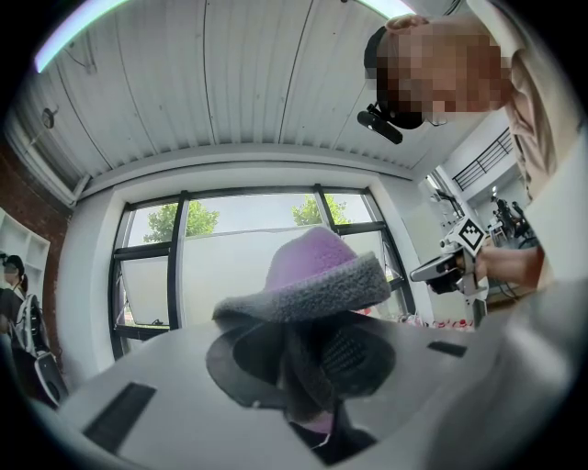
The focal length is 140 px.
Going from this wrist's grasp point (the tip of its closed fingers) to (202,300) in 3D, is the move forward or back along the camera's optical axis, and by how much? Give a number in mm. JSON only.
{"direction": "forward", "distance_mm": 964}

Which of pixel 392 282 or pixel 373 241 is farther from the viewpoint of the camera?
pixel 373 241

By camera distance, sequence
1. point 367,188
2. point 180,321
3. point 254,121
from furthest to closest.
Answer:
1. point 367,188
2. point 254,121
3. point 180,321

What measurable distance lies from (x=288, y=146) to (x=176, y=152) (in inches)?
50.34

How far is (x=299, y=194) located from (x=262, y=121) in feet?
3.228

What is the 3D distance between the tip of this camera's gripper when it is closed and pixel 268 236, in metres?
1.384

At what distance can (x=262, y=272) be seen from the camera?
1306 millimetres

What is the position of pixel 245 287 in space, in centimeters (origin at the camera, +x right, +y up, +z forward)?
(-46.8, -49.9, 121.5)

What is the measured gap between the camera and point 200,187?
1.400 m

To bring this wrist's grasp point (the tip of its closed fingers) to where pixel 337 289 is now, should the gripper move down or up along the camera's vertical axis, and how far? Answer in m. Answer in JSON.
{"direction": "up", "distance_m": 0.023}

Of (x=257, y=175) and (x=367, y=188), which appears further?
(x=367, y=188)

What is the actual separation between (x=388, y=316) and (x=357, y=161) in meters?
2.110

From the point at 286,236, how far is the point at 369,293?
1.440 meters

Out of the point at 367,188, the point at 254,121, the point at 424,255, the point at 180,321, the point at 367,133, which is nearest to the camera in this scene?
the point at 180,321

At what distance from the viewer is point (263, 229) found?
1478 millimetres

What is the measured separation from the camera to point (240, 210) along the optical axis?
1537mm

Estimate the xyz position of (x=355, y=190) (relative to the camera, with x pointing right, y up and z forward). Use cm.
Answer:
(94.0, 70.6, 203.0)

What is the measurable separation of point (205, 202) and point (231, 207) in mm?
357

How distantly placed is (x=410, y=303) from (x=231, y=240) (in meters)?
2.343

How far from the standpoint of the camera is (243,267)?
1282 mm

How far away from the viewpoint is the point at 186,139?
1.059 metres

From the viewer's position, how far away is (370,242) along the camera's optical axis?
1.752m

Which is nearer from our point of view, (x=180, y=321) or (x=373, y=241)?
(x=180, y=321)

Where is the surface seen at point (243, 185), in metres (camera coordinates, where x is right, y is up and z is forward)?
(-0.625, 0.597, 1.566)

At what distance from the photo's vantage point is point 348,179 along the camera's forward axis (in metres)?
1.810

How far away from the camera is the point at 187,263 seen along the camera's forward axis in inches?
45.69

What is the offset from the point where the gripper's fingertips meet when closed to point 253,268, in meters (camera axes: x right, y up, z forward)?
(-0.423, -0.276, 1.190)
